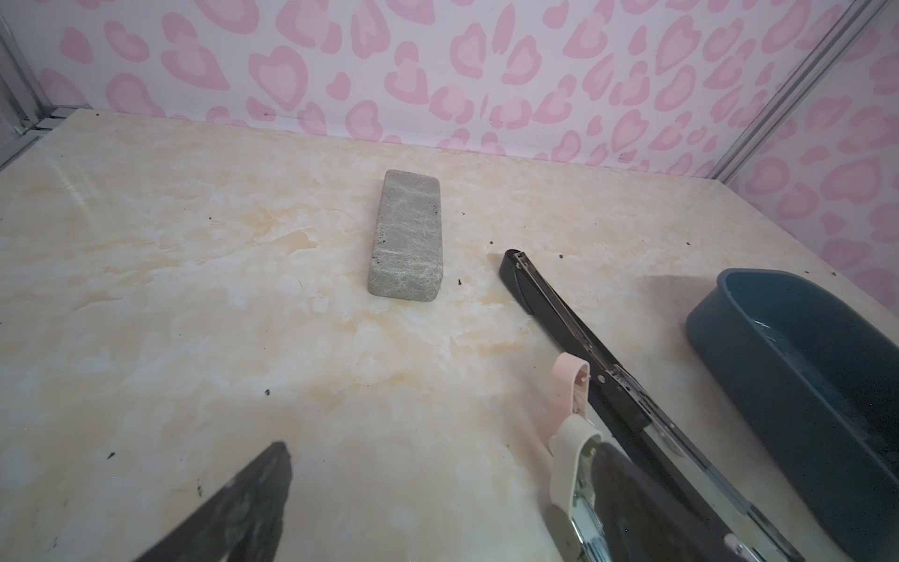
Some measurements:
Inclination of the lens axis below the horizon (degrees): 45
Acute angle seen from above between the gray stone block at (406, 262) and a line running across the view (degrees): 87
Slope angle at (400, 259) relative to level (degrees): 1
